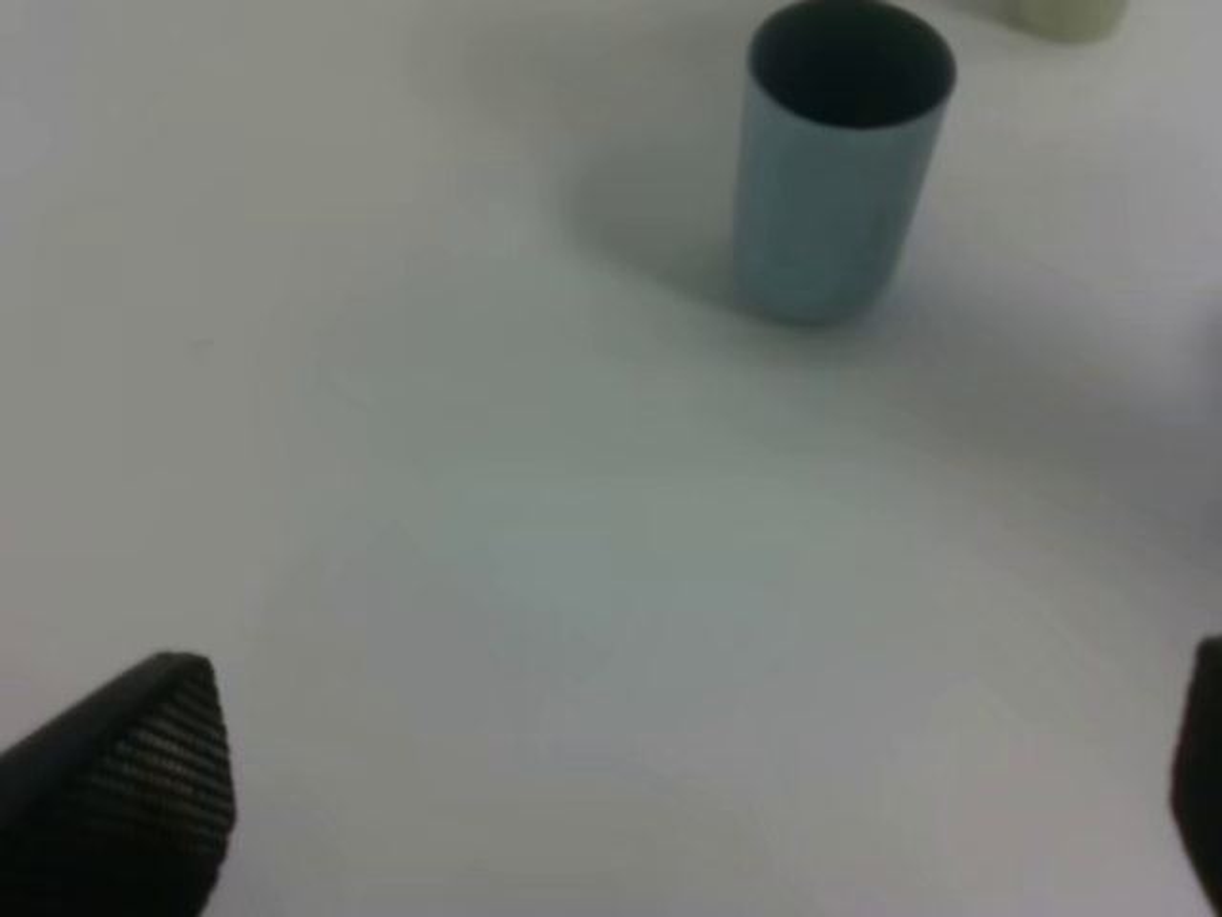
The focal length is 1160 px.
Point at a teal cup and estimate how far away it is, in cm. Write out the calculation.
Location: (850, 77)
Opposite edges: (741, 153), (926, 171)
Size in pixels = √((926 − 741)² + (171 − 153)²) = 186 px
True size ≈ 6.0 cm
Distance from the camera = focal length × true size / size in pixels = 1160 × 6.0 / 186 = 37.4 cm
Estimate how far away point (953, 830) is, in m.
0.31
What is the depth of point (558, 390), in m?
0.41
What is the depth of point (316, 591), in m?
0.35
